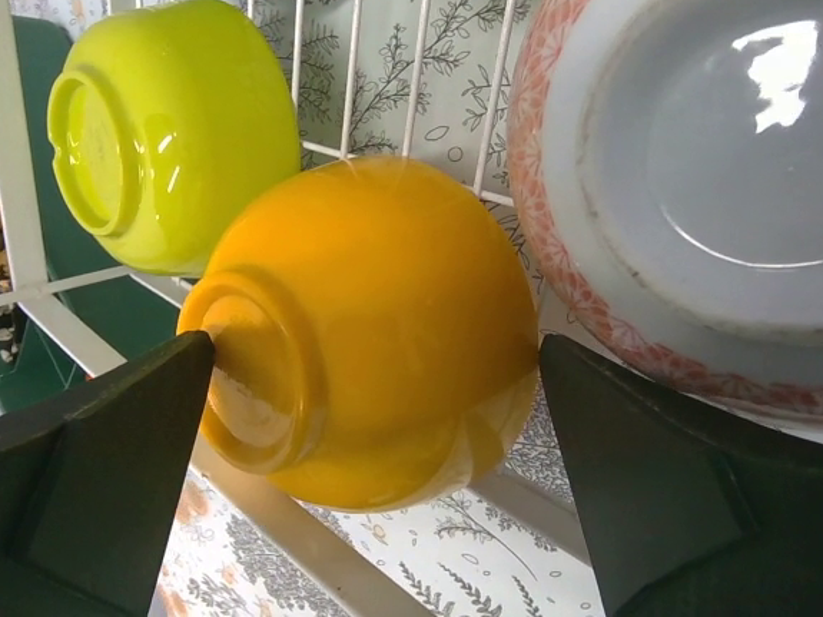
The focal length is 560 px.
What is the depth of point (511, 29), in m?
0.182
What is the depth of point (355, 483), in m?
0.131
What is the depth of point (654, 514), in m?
0.088
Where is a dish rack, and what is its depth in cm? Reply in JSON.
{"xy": [361, 589], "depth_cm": 14.0}
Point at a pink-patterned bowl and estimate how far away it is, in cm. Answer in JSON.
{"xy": [680, 62], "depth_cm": 7.6}
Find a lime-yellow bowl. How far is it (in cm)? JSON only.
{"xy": [173, 119], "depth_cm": 17.7}
